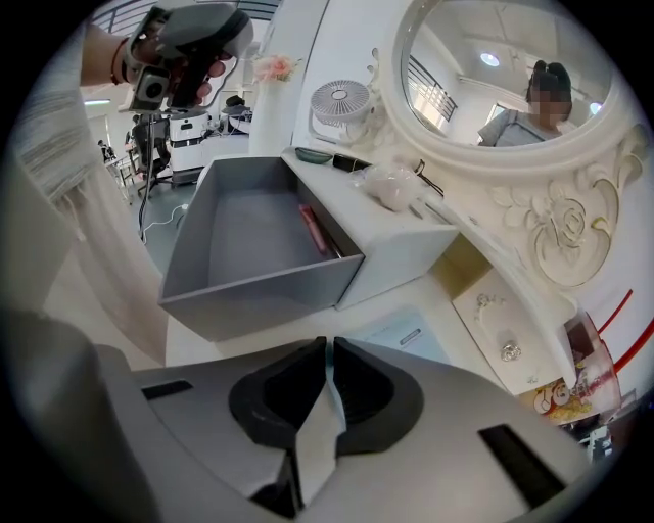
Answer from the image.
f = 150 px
Depth reading at the pink stick seen at (312, 227)?
Answer: about 184 mm
please estimate depth for the spot at (295, 330)
Answer: about 116 mm
Not the pixel distance, the real one: how far is the spot at (374, 324) from the pink stick seen at (312, 227)?
Answer: about 128 mm
distance from camera to the spot at (236, 329)?
Answer: about 88 mm
Which one is less deep in the scene, the spot at (374, 324) or the spot at (257, 171)?
Answer: the spot at (374, 324)
How far away from the viewer does the spot at (333, 189) sit?
Answer: about 143 mm
Of the two, the spot at (395, 256) and the spot at (461, 296), which is closest to the camera?
Answer: the spot at (395, 256)
